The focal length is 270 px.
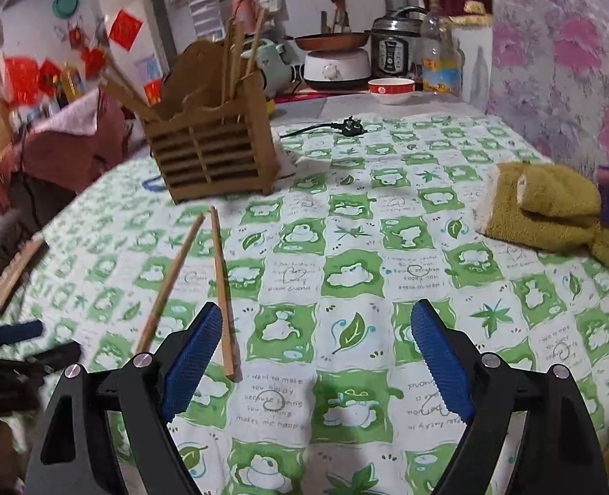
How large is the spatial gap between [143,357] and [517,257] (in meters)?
0.25

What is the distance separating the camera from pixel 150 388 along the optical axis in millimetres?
62

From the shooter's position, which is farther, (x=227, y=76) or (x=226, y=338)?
(x=227, y=76)

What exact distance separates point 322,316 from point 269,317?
3.6 cm

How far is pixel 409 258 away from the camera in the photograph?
19.6 centimetres

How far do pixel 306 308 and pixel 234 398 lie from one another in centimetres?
7.6

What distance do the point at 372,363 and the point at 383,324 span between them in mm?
27

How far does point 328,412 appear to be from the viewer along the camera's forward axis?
12.5cm

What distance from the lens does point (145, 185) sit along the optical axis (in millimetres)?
398

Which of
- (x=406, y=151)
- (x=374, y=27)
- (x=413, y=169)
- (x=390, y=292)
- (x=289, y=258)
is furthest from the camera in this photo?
(x=374, y=27)

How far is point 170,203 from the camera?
344mm

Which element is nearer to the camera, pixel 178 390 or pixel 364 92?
pixel 178 390

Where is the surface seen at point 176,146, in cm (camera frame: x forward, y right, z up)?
(28.6, -15.4, 11.8)

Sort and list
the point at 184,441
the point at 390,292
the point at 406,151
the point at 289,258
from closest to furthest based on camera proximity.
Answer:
the point at 184,441 → the point at 390,292 → the point at 289,258 → the point at 406,151

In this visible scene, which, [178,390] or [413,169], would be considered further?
[413,169]

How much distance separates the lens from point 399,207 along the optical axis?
24.6cm

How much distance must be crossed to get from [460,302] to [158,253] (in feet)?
0.91

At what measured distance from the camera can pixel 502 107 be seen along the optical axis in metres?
0.45

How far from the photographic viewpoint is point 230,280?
0.21 metres

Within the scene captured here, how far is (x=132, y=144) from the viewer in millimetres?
2240

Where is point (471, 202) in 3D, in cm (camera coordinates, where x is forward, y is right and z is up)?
(23.6, 16.8, 4.4)

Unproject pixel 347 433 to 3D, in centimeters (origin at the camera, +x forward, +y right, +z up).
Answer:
(11.4, 2.1, -9.5)

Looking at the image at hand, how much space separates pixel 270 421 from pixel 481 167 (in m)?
0.35
